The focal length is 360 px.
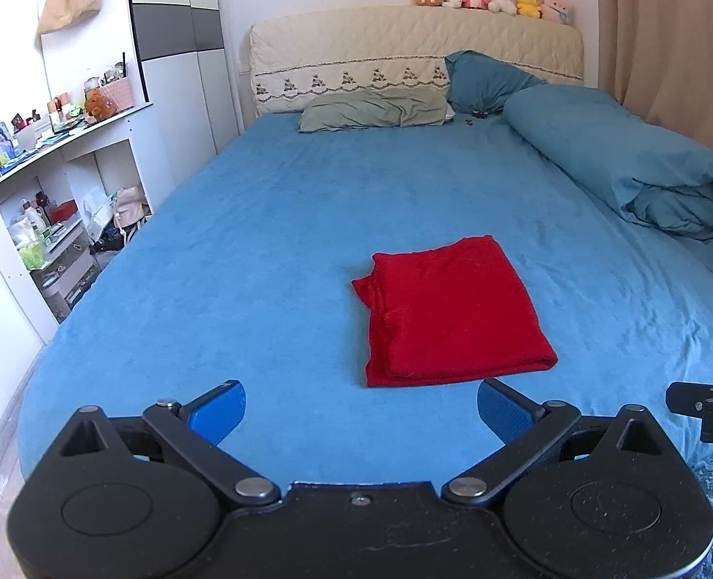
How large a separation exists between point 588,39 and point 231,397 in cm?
224.0

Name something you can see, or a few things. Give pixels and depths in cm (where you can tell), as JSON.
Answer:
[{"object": "red garment", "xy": [450, 311], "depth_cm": 46.4}, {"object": "rolled blue duvet", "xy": [617, 158], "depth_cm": 63.0}, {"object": "blue bed sheet", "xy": [268, 236], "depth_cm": 70.9}, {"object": "beige curtain", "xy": [680, 37]}]

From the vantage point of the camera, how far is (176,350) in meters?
0.47

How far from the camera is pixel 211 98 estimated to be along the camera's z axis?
5.046 feet

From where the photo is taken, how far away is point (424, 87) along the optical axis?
1.57 meters

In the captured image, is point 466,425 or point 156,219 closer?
point 466,425

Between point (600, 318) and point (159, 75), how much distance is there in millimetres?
1581

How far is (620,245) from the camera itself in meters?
0.58

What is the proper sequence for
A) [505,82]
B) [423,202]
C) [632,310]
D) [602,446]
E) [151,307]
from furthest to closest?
[505,82] → [423,202] → [151,307] → [632,310] → [602,446]

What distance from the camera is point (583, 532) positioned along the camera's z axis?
1.58 inches

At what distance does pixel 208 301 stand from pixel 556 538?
1.913ft

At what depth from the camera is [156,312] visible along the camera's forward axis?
1.759ft

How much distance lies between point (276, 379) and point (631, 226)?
2.617ft

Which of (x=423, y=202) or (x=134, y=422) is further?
(x=423, y=202)

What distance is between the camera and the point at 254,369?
43.4 cm

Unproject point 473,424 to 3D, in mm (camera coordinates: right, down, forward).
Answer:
(122, 141, 344)

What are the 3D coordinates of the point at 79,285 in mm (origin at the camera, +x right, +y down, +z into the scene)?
(-1028, -22, 1039)

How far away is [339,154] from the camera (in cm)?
110.8
